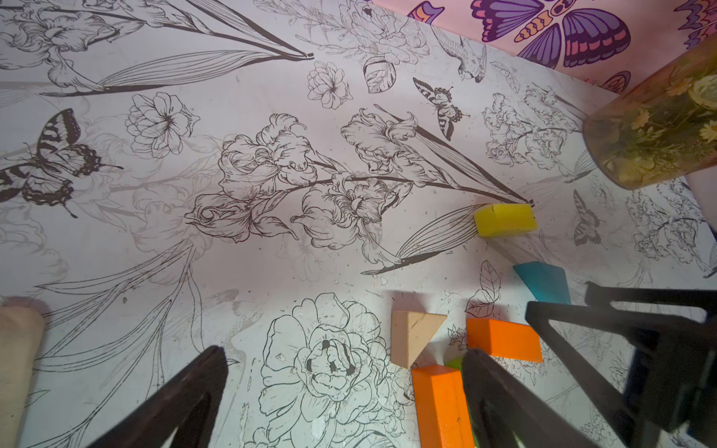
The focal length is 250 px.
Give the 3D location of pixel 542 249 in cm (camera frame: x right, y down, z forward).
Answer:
(25.3, 3.7, 32.5)

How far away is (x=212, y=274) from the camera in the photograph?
0.20 metres

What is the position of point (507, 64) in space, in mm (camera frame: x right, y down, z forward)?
(283, -257, 441)

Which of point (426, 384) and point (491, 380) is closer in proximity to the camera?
point (491, 380)

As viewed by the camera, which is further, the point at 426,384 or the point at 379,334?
the point at 379,334

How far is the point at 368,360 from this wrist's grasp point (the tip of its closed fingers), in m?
0.14

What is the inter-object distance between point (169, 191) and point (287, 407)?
0.19 meters

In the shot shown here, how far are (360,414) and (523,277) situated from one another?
9.20 inches

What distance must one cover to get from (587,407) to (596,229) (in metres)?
0.23

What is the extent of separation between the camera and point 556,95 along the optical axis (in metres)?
0.46

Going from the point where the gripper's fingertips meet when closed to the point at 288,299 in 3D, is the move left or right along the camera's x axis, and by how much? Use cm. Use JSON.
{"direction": "left", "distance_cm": 5.0}

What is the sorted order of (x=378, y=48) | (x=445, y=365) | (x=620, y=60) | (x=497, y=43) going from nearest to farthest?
(x=445, y=365), (x=378, y=48), (x=497, y=43), (x=620, y=60)

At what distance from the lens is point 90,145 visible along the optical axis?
0.20 m

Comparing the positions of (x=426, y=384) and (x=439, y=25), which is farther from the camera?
(x=439, y=25)

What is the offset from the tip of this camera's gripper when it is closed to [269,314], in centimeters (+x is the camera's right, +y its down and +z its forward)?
(-6.3, 2.2, 10.9)

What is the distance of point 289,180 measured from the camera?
0.25m

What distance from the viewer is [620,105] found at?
15.92 inches

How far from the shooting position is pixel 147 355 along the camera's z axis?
17.3 cm

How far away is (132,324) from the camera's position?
176mm

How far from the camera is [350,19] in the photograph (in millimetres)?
350

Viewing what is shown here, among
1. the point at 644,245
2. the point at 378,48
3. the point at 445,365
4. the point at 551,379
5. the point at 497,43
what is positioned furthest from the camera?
the point at 497,43

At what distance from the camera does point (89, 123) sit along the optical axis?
0.21 m

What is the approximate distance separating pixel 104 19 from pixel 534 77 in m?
0.61

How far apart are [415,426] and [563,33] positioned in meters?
0.64

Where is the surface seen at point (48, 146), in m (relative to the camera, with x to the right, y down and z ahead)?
(-0.230, -0.053, 0.193)

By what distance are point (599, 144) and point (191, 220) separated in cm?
60.5

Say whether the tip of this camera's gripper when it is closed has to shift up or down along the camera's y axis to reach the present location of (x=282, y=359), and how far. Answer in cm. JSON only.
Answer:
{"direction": "down", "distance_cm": 5.2}
